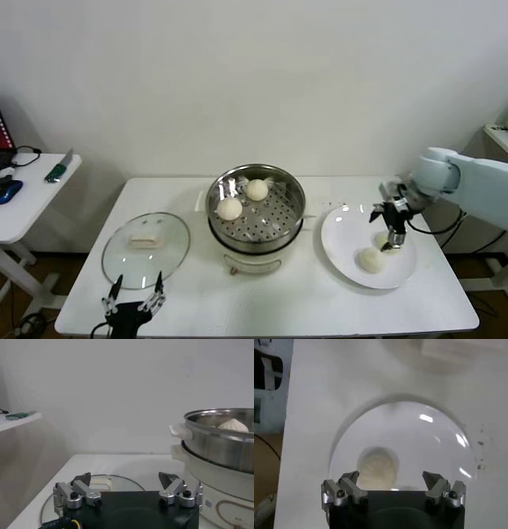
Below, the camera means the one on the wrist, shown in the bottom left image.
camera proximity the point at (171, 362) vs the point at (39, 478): The point at (171, 362).
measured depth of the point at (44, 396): 28.5 inches.
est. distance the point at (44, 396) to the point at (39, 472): 15.3 inches.
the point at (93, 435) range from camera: 30.0 inches.
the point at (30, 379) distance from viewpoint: 27.9 inches.
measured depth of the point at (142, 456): 29.2 inches.
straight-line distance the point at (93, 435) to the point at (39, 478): 15.3 inches.
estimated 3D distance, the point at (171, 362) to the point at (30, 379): 23.1 inches.
